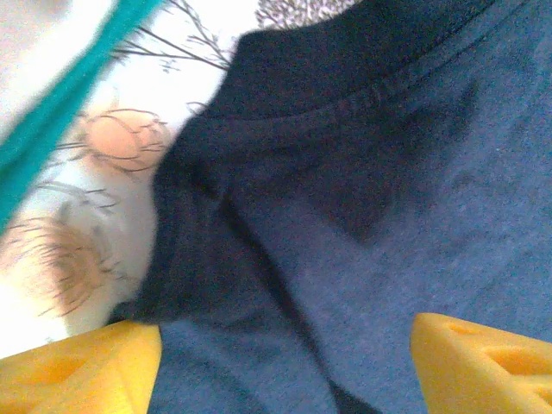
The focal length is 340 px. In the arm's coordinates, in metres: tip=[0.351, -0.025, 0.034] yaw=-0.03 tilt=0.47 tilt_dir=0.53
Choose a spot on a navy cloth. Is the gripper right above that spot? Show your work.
Navy cloth: pixel (357, 185)
Spot straight below the gripper: (263, 302)
Gap right in the image ≈ 0.035 m
Gap up in the image ≈ 0.036 m
Image right, in the arm's axes = (cos(yaw), sin(yaw)) = (cos(-0.03), sin(-0.03)) = (1.000, -0.030)
Image up, in the arm's axes = (-sin(yaw), cos(yaw)) = (0.030, 1.000)
Move = gap right · image right + gap up · image up = 0.035 · (1.000, -0.030) + 0.036 · (0.030, 1.000) = (0.036, 0.035) m
New position = tip + move = (0.351, -0.025) + (0.036, 0.035) = (0.387, 0.010) m
Distance to move = √(0.036² + 0.035²) = 0.050 m
Lined up (within 0.02 m)? 0.050 ≥ 0.02, so no
